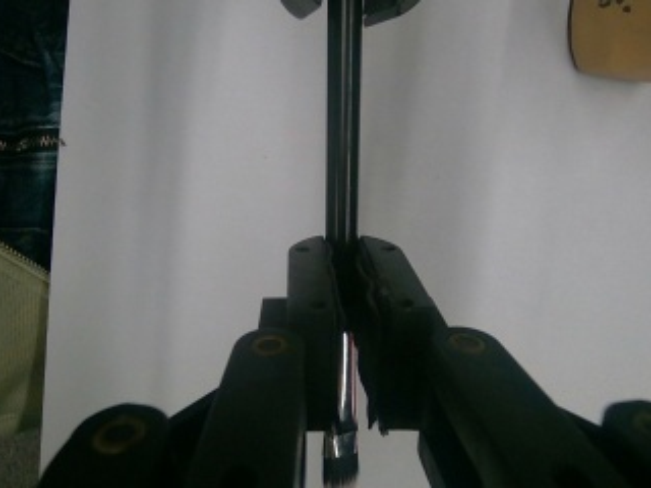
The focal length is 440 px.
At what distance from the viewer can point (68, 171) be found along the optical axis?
0.198 metres

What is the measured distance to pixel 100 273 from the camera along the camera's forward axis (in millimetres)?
206

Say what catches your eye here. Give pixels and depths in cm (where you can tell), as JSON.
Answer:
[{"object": "black handle", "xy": [342, 123], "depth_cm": 8.0}, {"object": "silver ferrule", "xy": [342, 407]}]

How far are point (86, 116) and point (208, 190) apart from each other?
0.064 metres

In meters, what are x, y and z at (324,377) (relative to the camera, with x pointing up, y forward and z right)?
(-0.022, 0.072, 0.000)

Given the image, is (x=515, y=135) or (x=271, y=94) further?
(x=515, y=135)

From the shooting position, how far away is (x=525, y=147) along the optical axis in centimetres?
24.3

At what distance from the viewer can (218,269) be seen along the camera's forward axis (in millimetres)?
218

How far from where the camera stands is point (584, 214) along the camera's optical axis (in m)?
0.255

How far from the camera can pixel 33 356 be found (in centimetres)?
22.8

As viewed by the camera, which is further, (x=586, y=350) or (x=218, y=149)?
(x=586, y=350)

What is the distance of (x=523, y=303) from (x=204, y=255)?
0.178m

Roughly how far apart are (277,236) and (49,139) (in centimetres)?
12.5

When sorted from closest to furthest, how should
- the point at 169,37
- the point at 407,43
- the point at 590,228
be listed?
1. the point at 169,37
2. the point at 407,43
3. the point at 590,228

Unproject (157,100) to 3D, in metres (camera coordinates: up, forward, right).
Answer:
(0.067, 0.203, -0.079)

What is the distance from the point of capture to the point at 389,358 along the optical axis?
74 mm

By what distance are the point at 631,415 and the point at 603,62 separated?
23.5cm

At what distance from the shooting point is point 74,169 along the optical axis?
19.8 centimetres
